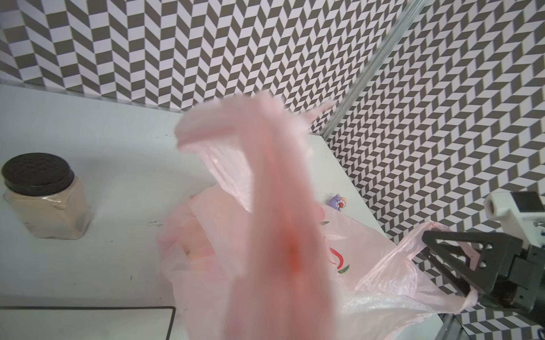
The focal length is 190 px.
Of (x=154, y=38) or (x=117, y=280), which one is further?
(x=154, y=38)

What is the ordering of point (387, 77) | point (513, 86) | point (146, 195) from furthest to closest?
point (387, 77) → point (513, 86) → point (146, 195)

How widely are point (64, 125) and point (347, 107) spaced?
0.760 meters

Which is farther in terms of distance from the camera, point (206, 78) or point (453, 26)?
point (453, 26)

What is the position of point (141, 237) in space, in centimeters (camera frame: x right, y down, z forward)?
(-22.7, 7.5, 28.7)

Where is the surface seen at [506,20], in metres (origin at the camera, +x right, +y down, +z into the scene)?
(0.494, -0.361, 0.440)

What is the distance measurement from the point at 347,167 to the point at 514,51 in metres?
0.496

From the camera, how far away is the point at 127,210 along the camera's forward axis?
29.8cm

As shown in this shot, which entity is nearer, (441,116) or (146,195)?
(146,195)

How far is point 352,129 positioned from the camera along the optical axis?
75.2 centimetres

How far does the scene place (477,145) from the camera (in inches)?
19.32

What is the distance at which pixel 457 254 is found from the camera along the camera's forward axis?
0.840 ft

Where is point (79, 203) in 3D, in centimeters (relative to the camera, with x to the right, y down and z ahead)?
(-25.0, 2.1, 22.4)

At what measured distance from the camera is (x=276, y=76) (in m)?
0.547

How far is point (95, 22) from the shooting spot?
0.322 m

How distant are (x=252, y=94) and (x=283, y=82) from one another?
102mm

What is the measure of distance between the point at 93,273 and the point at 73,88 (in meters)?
0.354

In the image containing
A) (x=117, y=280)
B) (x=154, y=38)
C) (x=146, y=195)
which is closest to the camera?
(x=117, y=280)

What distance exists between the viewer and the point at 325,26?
0.499 m

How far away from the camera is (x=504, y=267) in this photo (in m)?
0.198

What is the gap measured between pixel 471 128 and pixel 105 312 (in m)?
0.791

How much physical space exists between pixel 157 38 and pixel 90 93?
176mm

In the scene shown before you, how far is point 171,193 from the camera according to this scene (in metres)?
0.351
